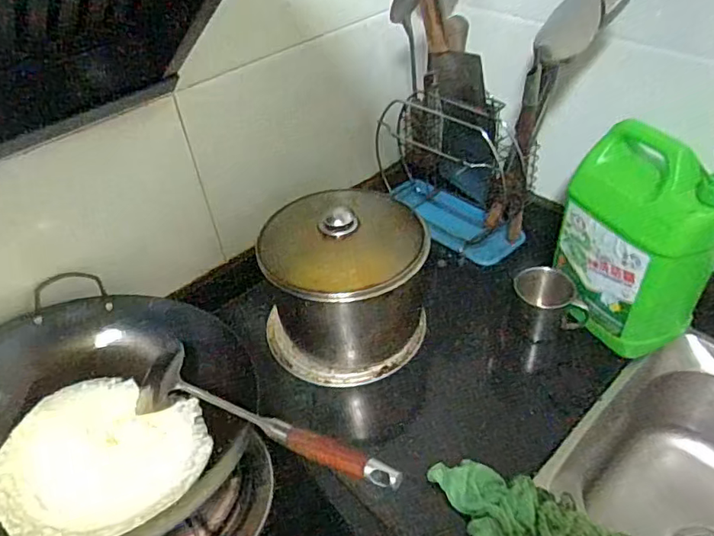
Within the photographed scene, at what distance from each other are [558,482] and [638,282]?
26.4 centimetres

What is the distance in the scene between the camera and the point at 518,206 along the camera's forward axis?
89.0cm

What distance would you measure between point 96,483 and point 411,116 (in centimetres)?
72.7

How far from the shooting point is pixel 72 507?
56.4cm

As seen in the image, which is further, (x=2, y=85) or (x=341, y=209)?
(x=341, y=209)

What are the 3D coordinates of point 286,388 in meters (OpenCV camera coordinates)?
(-0.099, 0.170, 0.768)

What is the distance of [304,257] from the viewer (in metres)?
0.702

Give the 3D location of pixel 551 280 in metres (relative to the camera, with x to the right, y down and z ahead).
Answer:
(0.275, 0.017, 0.778)

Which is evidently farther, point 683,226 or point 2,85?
point 683,226

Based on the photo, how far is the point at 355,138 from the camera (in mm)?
968

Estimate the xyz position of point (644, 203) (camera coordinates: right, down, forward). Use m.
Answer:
(0.346, -0.078, 0.661)

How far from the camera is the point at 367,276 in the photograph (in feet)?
2.288

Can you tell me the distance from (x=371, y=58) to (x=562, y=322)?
20.37 inches

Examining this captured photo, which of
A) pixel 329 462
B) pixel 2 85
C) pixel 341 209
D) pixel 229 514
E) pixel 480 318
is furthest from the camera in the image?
pixel 480 318

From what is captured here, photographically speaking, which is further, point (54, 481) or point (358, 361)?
point (358, 361)

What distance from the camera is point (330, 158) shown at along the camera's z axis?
977 mm

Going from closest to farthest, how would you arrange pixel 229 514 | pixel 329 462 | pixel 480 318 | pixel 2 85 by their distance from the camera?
pixel 329 462 → pixel 2 85 → pixel 229 514 → pixel 480 318

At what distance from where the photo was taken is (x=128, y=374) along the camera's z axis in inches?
27.02

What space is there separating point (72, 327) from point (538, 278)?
2.076 feet

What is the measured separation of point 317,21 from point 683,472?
89.7 centimetres

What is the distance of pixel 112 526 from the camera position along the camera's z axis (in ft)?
1.783

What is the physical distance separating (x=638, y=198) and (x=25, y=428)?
773 mm

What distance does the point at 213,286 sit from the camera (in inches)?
30.45
